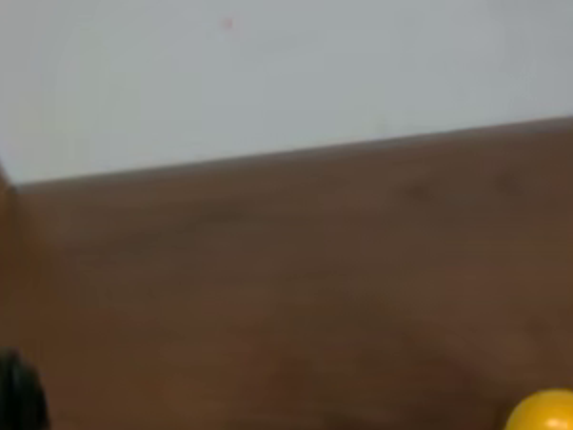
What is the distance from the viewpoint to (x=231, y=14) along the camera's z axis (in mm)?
619

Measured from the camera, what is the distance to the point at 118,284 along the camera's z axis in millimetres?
617

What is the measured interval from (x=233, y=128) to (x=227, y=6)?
144mm

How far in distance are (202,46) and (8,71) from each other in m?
0.229

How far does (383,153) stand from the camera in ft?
2.206

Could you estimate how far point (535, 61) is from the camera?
1.985 feet

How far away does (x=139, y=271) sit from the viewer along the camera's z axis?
62.3 centimetres

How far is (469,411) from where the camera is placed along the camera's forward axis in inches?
16.61

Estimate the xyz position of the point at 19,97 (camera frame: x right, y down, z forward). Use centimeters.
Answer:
(-30.4, -13.5, 72.1)

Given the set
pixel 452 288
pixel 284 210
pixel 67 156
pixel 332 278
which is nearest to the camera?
pixel 452 288

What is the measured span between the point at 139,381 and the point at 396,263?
9.24 inches

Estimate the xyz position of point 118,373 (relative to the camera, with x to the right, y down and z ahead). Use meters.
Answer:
(-0.137, 0.130, 0.531)

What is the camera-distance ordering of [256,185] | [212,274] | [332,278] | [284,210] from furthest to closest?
[256,185]
[284,210]
[212,274]
[332,278]

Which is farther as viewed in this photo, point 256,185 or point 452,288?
point 256,185

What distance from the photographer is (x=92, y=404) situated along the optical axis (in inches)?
20.23

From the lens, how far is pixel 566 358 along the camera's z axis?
43.1cm

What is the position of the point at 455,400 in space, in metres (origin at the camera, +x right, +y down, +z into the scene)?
(0.118, 0.129, 0.432)

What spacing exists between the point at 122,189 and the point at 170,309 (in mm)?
230

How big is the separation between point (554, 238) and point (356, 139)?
0.837 feet

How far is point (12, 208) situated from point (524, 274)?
60.0cm

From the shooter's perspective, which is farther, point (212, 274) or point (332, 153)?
point (332, 153)

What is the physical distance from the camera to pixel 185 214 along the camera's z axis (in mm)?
677

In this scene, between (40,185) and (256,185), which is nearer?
(256,185)
